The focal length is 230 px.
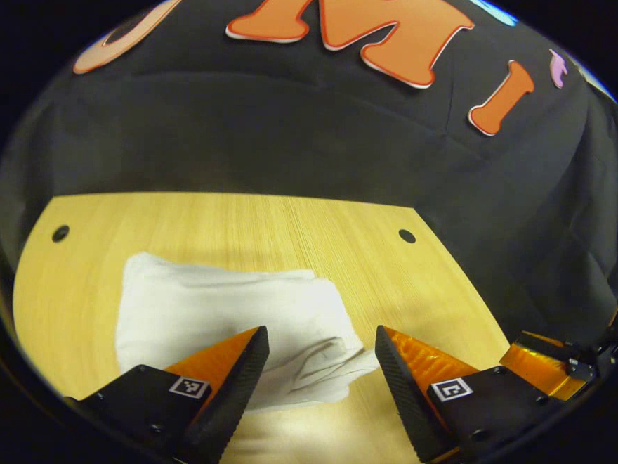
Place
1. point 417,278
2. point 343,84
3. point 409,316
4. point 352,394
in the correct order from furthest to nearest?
point 417,278
point 409,316
point 343,84
point 352,394

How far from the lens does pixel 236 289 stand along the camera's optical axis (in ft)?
1.191

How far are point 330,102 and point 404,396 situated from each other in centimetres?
48.7

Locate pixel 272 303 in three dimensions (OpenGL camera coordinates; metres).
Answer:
(-0.063, -0.135, -0.355)

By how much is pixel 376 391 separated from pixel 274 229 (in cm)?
43.3

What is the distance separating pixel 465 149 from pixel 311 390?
0.750m

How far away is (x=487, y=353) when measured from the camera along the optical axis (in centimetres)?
38.2

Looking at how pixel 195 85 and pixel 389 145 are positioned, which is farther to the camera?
pixel 389 145

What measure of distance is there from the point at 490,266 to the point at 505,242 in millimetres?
148

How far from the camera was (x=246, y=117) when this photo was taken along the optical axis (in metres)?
0.390

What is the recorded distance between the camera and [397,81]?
33.5 cm

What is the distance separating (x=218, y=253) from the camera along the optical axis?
0.419 meters

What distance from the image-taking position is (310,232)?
0.536 metres

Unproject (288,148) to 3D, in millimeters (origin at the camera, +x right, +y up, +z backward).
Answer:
(-46, 210, -468)

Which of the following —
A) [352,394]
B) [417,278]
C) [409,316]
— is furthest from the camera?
[417,278]

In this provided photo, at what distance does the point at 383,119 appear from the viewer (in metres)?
0.418

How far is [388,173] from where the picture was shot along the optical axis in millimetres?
564

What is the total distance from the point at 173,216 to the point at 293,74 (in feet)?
1.409

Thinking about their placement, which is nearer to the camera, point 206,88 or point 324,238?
point 206,88

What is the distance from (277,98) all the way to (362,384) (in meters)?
0.594

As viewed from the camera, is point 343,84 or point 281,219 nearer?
point 343,84

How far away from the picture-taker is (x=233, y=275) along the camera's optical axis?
385 millimetres

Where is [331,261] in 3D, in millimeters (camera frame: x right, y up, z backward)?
(48, -73, -486)
